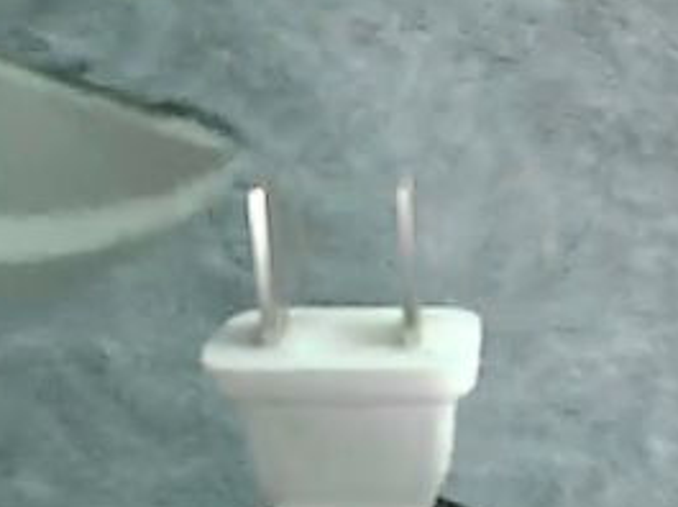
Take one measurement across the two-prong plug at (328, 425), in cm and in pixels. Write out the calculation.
Real span ≈ 2.3 cm
Edges: (231, 401), (452, 456)
Apparent span = √((452 − 231)² + (456 − 401)²) = 228 px
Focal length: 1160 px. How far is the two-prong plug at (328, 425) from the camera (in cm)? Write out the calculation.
Depth = focal length × real span / apparent span = 1160 × 2.3 / 228 = 11.7 cm
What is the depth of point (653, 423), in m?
0.228
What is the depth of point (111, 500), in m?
0.199
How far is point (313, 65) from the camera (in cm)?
24.7
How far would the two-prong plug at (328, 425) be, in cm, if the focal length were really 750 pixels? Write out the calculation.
Depth = focal length × real span / apparent span = 750 × 2.3 / 228 = 7.6 cm
